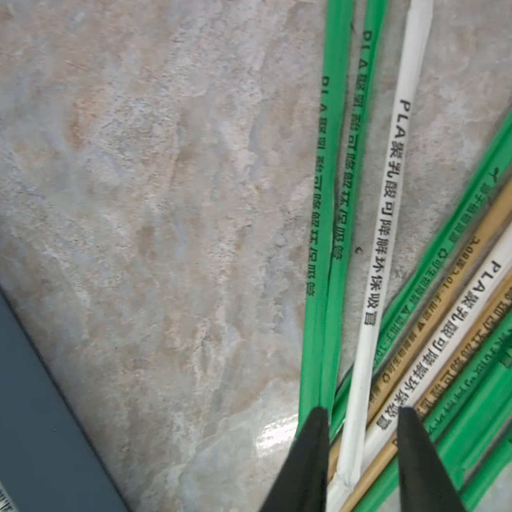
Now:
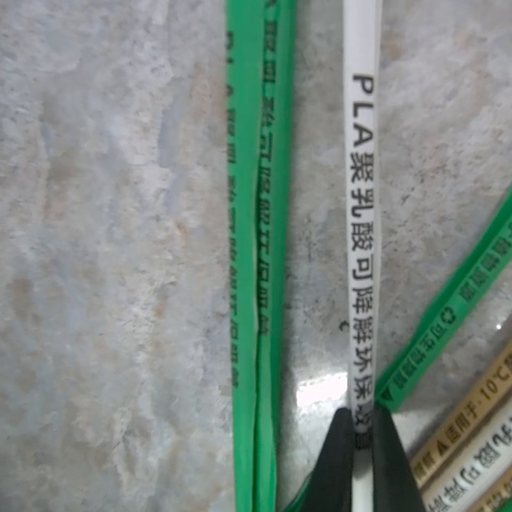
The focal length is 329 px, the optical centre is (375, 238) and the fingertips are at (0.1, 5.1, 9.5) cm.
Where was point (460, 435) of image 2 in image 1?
[431, 314]
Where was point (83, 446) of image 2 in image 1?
[171, 351]
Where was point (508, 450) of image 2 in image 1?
[462, 323]
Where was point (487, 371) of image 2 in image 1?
[447, 271]
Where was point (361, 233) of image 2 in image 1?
[390, 187]
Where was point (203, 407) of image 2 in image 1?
[261, 315]
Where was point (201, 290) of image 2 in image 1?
[267, 229]
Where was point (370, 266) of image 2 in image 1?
[392, 207]
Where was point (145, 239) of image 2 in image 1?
[234, 197]
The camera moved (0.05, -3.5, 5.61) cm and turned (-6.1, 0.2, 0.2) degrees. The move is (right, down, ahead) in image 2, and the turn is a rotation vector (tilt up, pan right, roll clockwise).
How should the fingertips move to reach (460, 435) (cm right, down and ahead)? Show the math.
Match in image 1: (431, 314)
Lens distortion: small
Corrected for the turn = (431, 314) rotated by (6.1, -0.2, -0.2) degrees = (429, 278)
Shift in y = 278 - 435 = -157 px
Pixels from centre = 278 - 238 = 40 px
Depth = (focal length * move down - pixels from centre * move ahead) / shift = (329 * (-3.5) - 40 * 5.61) / (-157) = (-1151.5 - 224.4) / (-157) = -1375.9 / (-157) = 8.8 cm
Right of the camera ≈ 2.3 cm
Down from the camera ≈ 4.9 cm
From the fingertips = (right, down, depth) - fingertips = (2.3, 4.9, 8.8) - (0.1, 5.1, 9.5) = (2.2, -0.2, -0.7) cm
Is that point where the fingertips would close? maybe
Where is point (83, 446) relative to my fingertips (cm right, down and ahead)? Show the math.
Match in image 1: (171, 351)
Lens distortion: small
Corrected for the turn = (171, 351) rotated by (6.1, -0.2, -0.2) degrees = (176, 314)
Shift in y = 314 - 446 = -132 px
Pixels from centre = 314 - 238 = 76 px
Depth = (focal length * move down - pixels from centre * move ahead) / shift = (329 * (-3.5) - 76 * 5.61) / (-132) = (-1151.5 - 426.36) / (-132) = -1577.86 / (-132) = 12.0 cm
Right of the camera ≈ -10.7 cm
Down from the camera ≈ 7.1 cm
From the fingertips = (right, down, depth) - fingertips = (-10.7, 7.1, 12.0) - (0.1, 5.1, 9.5) = (-10.8, 2.0, 2.5) cm
Is that point where the fingertips would close? no
